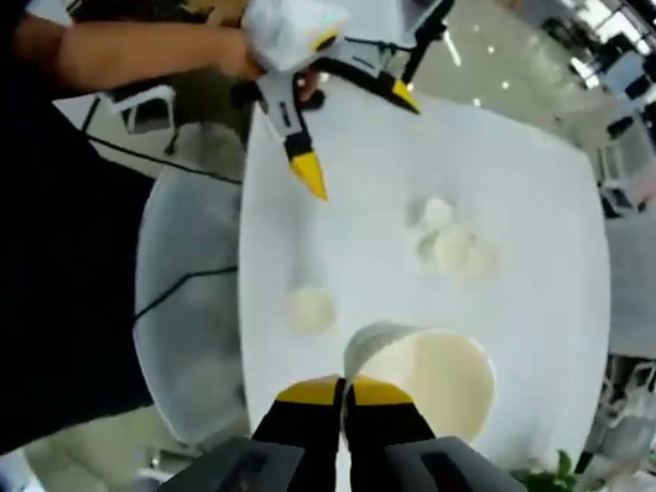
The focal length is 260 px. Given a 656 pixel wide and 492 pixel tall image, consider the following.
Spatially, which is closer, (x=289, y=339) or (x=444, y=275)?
(x=289, y=339)

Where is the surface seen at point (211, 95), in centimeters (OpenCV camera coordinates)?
(-39.1, -50.3, 70.5)

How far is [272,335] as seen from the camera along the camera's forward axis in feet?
1.425

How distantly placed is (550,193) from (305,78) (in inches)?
28.38

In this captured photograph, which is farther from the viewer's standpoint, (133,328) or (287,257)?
(287,257)

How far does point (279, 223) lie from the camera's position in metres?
0.468

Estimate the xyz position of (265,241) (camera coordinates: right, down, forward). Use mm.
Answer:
(-112, -8, 461)

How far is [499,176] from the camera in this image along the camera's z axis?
527mm

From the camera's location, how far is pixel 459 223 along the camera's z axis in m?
0.496

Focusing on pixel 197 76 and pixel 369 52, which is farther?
pixel 197 76

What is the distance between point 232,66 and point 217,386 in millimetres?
481

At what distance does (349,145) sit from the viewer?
0.506m

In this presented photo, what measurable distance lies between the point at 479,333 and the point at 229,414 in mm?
523

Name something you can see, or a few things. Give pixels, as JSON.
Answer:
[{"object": "cup", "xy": [427, 375]}]

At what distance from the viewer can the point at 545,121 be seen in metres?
0.718

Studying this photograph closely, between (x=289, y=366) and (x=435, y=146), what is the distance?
544 millimetres

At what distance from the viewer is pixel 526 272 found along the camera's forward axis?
1.611ft

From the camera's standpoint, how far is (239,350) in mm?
470
